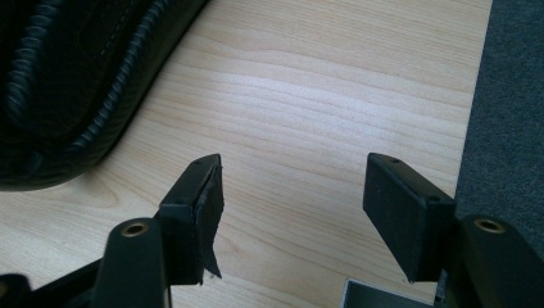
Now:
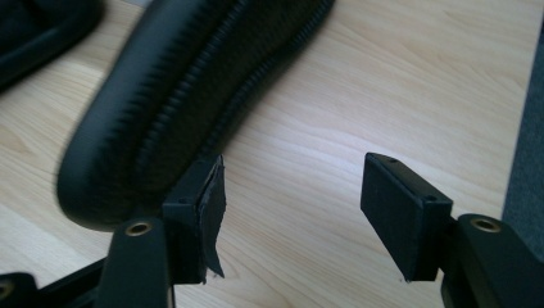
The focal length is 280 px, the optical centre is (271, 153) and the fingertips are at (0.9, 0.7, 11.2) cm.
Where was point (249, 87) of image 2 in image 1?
[151, 25]
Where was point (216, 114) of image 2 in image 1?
[113, 50]
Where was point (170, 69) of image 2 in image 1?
out of view
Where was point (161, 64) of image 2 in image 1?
out of view
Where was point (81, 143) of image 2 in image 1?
out of view
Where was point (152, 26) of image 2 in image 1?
out of view
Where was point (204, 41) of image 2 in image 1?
out of view
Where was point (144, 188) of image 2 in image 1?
[37, 134]
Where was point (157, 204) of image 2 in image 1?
[65, 154]
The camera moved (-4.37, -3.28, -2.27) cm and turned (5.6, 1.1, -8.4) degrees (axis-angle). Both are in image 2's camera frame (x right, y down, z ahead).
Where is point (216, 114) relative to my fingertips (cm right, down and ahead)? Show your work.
Same point in image 1: (113, 50)
Lens distortion: small
Without the rotation = (113, 50) rotated by (-5.6, -1.1, 8.4) degrees = (126, 58)
Parallax in x = 126 - 216 = -90 px
Pixels from centre = 126 - 271 = -145 px
Depth = (focal length * move right - pixels from centre * move ahead) / parallax = (280 * (-4.37) - (-145) * (-2.27)) / (-90) = (-1223.6 - 329.15) / (-90) = -1552.75 / (-90) = 17.3 cm
Right of the camera = (x - centre x) * depth / focal length = (216 - 271) * 17.3 / 280 = -3.4 cm
Down from the camera = (y - centre y) * depth / focal length = (114 - 153) * 17.3 / 280 = -2.4 cm
From the fingertips = (right, down, depth) - fingertips = (-3.4, -2.4, 17.3) - (0.9, 0.7, 11.2) = (-4.3, -3.1, 6.1) cm
Would closing now pinch that exact spot? no
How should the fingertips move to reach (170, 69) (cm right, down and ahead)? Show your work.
Same point in image 1: out of view, so can't triangulate
Depth by eye ~ 14.1 cm
Right of the camera = (x - centre x) * depth / focal length = (170 - 271) * 14.1 / 280 = -5.1 cm
Down from the camera = (y - centre y) * depth / focal length = (69 - 153) * 14.1 / 280 = -4.2 cm
From the fingertips = (right, down, depth) - fingertips = (-5.1, -4.2, 14.1) - (0.9, 0.7, 11.2) = (-6.0, -4.9, 2.9) cm
Would closing now pinch that exact spot? no
